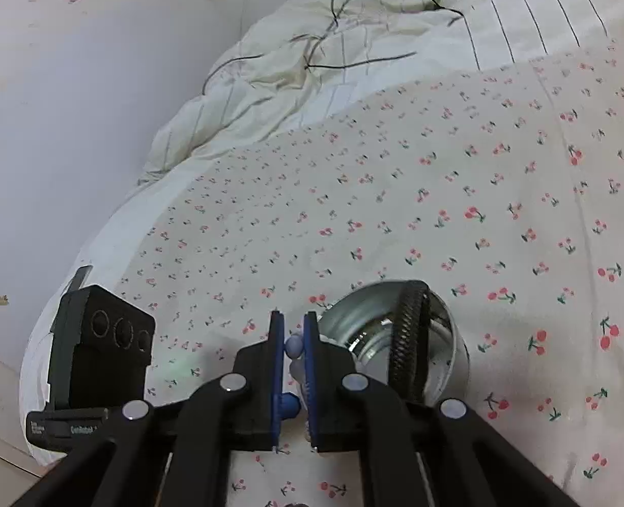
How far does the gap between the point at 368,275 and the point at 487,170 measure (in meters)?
0.14

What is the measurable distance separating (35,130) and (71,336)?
767 millimetres

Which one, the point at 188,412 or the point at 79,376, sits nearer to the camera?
the point at 188,412

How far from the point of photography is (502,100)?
0.26m

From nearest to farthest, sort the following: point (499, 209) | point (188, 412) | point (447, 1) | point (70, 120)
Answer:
1. point (188, 412)
2. point (499, 209)
3. point (447, 1)
4. point (70, 120)

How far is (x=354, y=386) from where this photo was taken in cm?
7.9

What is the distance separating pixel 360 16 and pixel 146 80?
61.5 centimetres

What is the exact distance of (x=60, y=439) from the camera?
99 mm

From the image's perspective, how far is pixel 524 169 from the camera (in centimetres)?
21.2

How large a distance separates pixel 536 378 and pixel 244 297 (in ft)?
0.96

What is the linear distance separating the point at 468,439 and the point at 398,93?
44.1 cm

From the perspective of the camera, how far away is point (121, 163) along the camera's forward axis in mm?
684

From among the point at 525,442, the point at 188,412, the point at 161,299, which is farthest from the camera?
the point at 161,299

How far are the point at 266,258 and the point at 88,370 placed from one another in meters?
0.24

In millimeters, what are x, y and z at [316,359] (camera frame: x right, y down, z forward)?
(2, 32, 91)

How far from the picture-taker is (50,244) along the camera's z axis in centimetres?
56.5

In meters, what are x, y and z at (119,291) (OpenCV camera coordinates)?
(-0.304, 0.062, 0.427)

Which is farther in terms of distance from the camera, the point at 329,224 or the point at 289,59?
the point at 289,59

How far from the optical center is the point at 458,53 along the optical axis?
349 millimetres

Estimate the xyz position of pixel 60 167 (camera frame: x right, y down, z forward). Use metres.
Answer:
(-0.628, -0.215, 0.574)

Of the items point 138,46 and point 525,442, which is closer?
point 525,442

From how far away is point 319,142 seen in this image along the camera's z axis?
18.52 inches

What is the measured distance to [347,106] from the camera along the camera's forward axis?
1.570 ft
